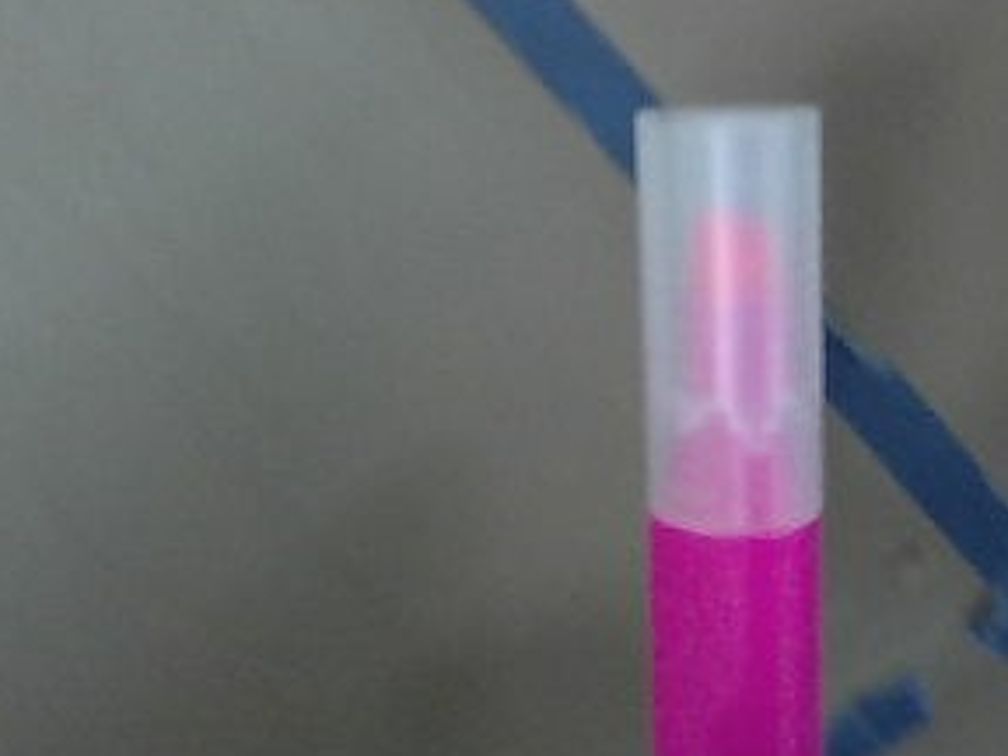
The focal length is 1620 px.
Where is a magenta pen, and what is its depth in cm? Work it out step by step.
Position in the image: (726, 176)
Edges: (657, 634), (818, 631)
Size in pixels = √((818 − 657)² + (634 − 631)²) = 161 px
Actual size ≈ 1.4 cm
Distance = focal length × actual size / size in pixels = 1620 × 1.4 / 161 = 14.1 cm
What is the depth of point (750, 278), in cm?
13.6
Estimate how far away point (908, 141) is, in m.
0.198
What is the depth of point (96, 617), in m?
0.204
